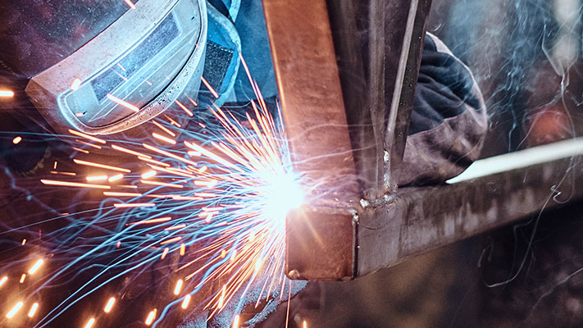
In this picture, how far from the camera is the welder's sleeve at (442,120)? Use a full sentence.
The depth at the welder's sleeve at (442,120) is 1.05m.
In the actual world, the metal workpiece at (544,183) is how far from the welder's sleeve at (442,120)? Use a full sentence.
The metal workpiece at (544,183) and the welder's sleeve at (442,120) sit about 0.44m from each other.
